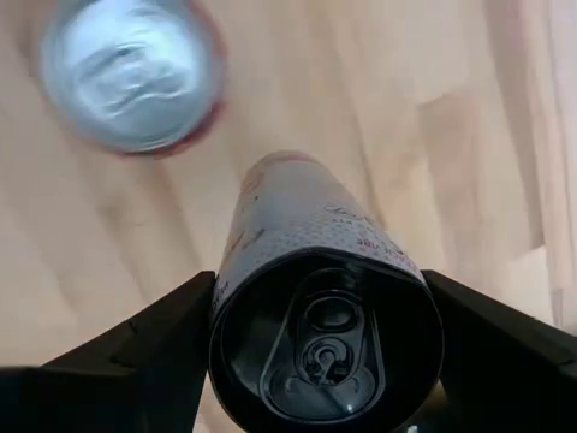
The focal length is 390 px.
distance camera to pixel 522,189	13 inches
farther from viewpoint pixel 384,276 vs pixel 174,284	pixel 174,284
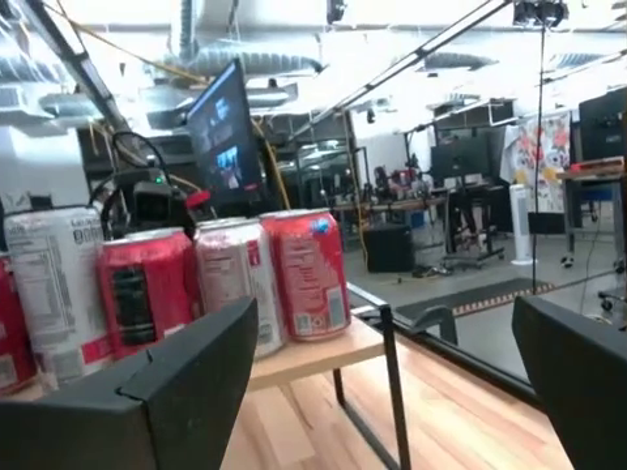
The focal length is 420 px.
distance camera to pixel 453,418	19 inches
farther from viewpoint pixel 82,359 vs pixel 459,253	pixel 459,253
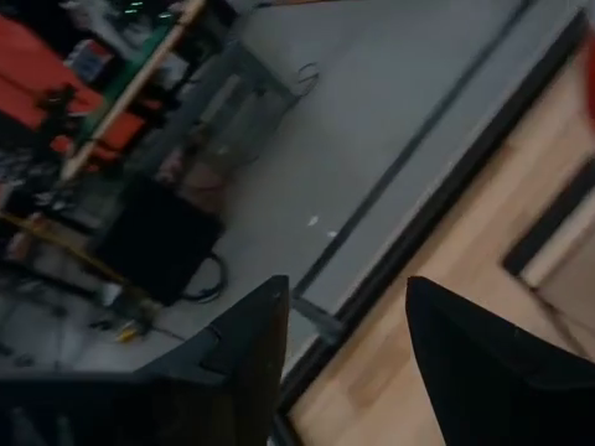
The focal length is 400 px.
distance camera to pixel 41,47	104 inches
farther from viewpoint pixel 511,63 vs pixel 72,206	pixel 72,206
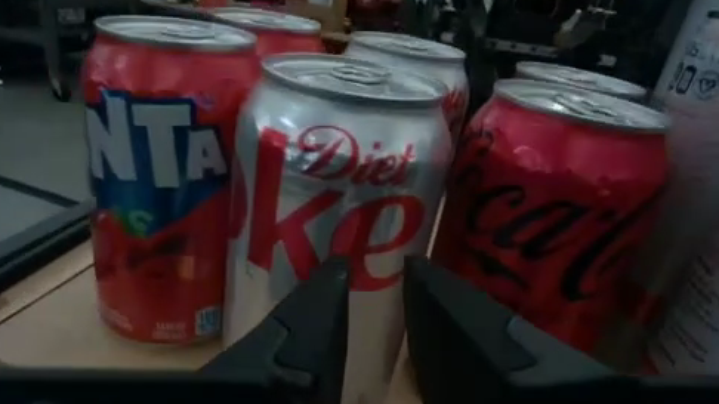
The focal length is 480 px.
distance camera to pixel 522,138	6 inches
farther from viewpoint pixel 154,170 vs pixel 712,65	pixel 712,65
